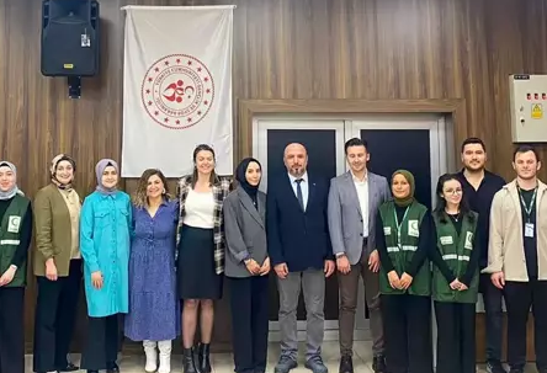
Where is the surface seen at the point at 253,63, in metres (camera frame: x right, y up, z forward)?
(-0.18, 1.08, 5.03)

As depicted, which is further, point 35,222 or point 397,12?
point 397,12

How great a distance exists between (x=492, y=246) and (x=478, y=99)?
1.70 meters

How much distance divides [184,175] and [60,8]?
1.72 metres

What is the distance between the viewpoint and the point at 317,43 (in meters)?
5.10

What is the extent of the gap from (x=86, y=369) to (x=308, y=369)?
1.61 m

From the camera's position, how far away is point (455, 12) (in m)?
5.23

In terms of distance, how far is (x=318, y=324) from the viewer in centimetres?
428

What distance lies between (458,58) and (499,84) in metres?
0.43

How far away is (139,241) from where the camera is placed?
13.7 ft

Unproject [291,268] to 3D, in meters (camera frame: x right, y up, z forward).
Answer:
(0.13, -0.60, 4.20)

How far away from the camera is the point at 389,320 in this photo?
13.3 feet

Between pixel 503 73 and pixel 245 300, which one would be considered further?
pixel 503 73

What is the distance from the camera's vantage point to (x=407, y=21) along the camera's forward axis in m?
5.18

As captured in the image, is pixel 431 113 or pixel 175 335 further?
pixel 431 113

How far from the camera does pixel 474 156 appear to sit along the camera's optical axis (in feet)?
14.3

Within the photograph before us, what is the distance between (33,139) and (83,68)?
766mm

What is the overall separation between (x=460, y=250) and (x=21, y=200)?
9.99 feet

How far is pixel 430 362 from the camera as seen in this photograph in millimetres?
3987

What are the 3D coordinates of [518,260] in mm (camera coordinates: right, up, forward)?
(1641, -496, 3951)

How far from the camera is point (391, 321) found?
4061mm
